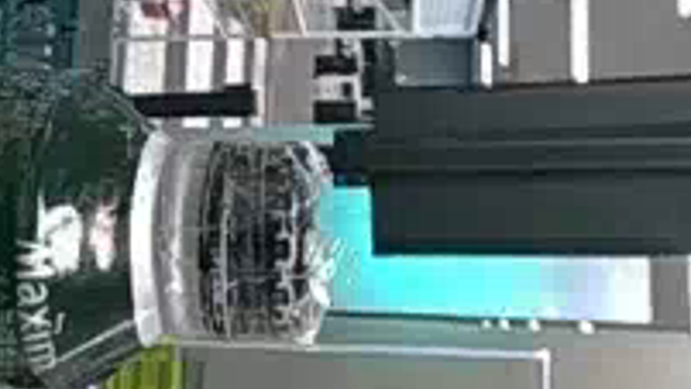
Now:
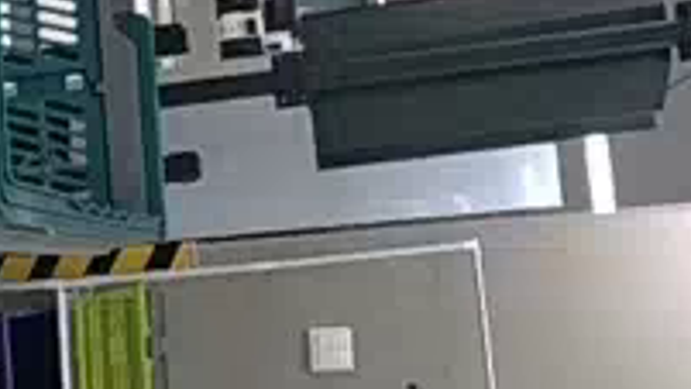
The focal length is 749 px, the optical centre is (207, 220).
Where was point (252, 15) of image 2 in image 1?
[349, 79]
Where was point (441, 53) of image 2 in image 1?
[521, 147]
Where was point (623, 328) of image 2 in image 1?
out of view
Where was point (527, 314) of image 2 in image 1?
out of view
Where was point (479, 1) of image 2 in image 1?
[571, 95]
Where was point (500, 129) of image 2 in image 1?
[581, 237]
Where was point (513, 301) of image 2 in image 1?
out of view
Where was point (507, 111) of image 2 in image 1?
[590, 219]
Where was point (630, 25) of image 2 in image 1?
out of view
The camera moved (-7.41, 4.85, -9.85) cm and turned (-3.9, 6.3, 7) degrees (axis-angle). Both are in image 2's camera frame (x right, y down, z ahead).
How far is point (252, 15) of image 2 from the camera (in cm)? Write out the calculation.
In image 1: (349, 79)
Lens distortion: small
Without the rotation = (349, 79) rotated by (3.9, -6.3, -7) degrees = (246, 16)
Disparity in x = 246 − 252 = -6 px, too small to triangulate
Depth by eye ≈ 847.5 cm
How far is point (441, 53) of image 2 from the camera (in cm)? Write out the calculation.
In image 1: (521, 147)
Lens distortion: small
Without the rotation = (521, 147) rotated by (3.9, -6.3, -7) degrees = (417, 67)
Disparity in x = 417 − 441 = -24 px
Pixels from centre = 417 − 207 = 210 px
Depth = (focal length × move right − pixels from centre × move ahead) ÷ disparity = (749 × (-7.41) − 210 × (-9.85)) ÷ (-24) = (-5550.09 − (-2068.5)) ÷ (-24) = -3481.59 ÷ (-24) = 145.1 cm
